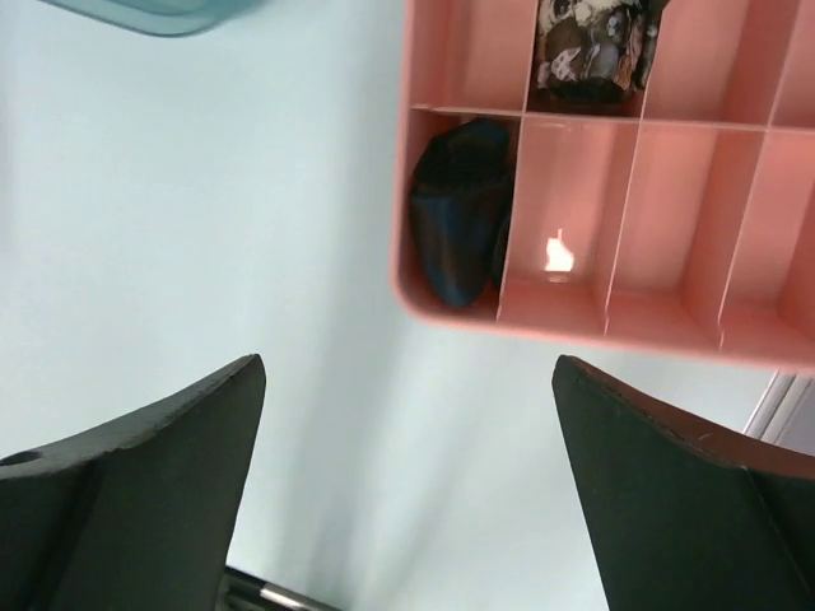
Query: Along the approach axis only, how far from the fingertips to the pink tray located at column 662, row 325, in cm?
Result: 9.3 cm.
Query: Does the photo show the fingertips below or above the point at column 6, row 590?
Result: Above.
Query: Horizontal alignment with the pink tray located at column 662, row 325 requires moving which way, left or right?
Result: Right.
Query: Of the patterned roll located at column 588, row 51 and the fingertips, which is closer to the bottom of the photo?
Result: The fingertips.
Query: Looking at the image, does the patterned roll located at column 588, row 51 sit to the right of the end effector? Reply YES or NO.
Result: YES.
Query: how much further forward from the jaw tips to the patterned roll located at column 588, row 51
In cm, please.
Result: 15.3 cm.
